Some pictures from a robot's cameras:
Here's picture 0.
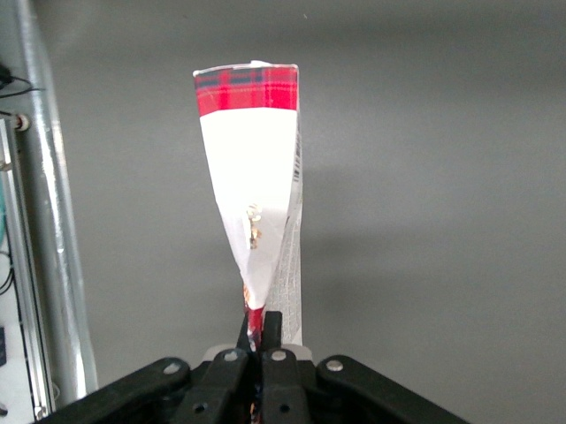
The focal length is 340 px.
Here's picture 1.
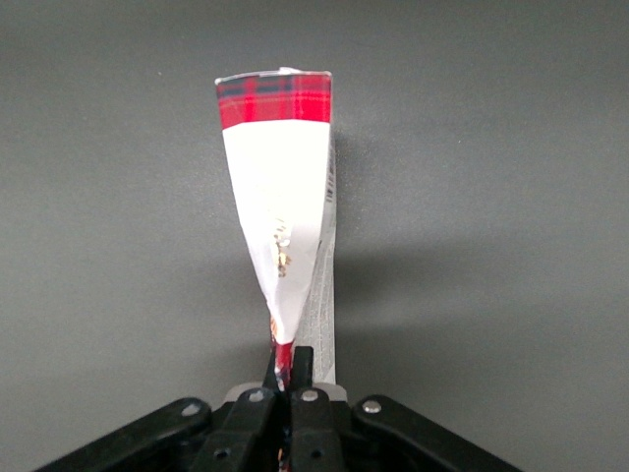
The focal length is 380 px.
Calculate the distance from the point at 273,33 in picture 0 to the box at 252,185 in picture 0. ~35.8 centimetres
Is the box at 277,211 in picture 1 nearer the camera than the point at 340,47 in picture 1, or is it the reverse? the box at 277,211 in picture 1
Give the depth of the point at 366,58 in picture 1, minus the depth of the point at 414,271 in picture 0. -21.3 centimetres
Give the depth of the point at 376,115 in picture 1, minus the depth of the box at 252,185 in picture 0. 10.5 centimetres
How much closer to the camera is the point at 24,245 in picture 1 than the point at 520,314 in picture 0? 20.2 centimetres
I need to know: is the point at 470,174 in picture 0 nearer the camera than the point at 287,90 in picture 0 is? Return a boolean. false
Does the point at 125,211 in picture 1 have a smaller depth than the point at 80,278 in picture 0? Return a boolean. true
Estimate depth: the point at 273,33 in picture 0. ~41.4 centimetres
